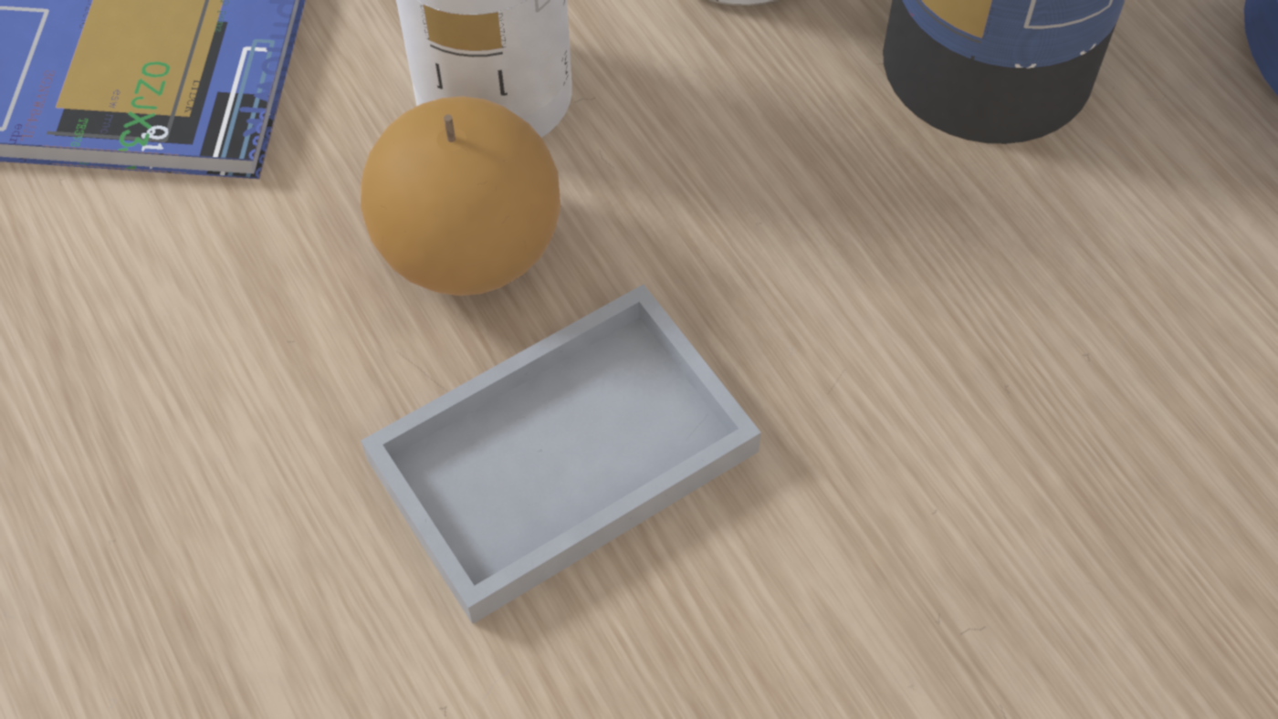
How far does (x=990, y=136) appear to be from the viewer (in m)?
0.56

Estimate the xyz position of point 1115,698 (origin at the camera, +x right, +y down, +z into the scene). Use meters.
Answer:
(0.136, 0.097, 0.457)

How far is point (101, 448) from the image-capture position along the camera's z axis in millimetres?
500

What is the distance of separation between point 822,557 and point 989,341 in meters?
0.10

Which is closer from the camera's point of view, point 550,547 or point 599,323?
point 550,547

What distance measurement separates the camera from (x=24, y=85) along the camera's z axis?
56.0 centimetres

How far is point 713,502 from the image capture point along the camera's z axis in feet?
1.60

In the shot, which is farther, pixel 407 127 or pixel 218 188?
pixel 218 188

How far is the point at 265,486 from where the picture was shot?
493 mm

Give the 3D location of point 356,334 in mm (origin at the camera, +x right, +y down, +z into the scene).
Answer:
(-92, -8, 520)

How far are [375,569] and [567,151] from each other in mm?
166

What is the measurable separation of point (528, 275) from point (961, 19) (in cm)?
16.3

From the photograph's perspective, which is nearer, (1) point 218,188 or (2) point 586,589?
(2) point 586,589

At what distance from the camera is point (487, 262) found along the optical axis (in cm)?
49.3

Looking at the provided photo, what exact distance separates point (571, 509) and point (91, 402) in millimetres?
158

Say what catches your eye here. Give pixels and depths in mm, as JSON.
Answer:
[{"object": "tray", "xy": [560, 450], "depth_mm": 495}]

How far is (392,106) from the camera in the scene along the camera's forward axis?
1.866 ft

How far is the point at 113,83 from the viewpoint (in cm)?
56.0
